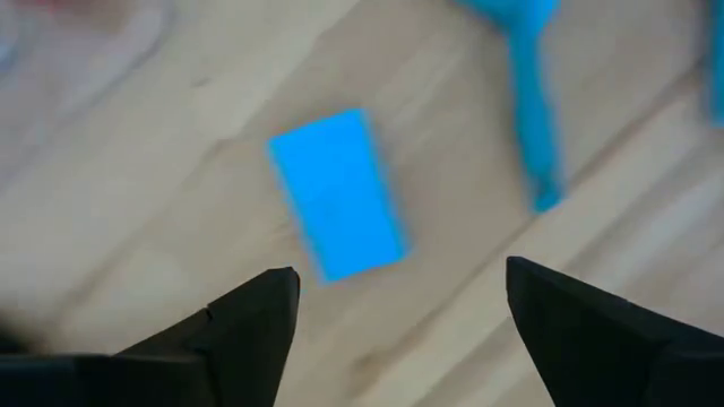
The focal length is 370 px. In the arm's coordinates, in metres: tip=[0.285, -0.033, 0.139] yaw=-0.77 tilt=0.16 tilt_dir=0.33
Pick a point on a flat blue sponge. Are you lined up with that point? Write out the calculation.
Flat blue sponge: pixel (337, 195)
Where the gripper would land: (367, 195)
Gap right in the image ≈ -0.019 m
Gap up in the image ≈ 0.001 m
Image right, in the arm's axes = (cos(yaw), sin(yaw)) = (cos(-0.77), sin(-0.77)) = (0.718, -0.696)
Image up, in the arm's axes = (-sin(yaw), cos(yaw)) = (0.696, 0.718)
Move = gap right * image right + gap up * image up = -0.019 * (0.718, -0.696) + 0.001 * (0.696, 0.718) = (-0.013, 0.014) m
New position = tip + move = (0.285, -0.033) + (-0.013, 0.014) = (0.272, -0.019) m
Distance to move = sqrt((-0.013)^2 + 0.014^2) = 0.019 m
Lined up (within 0.02 m)? 0.019 < 0.02, so yes
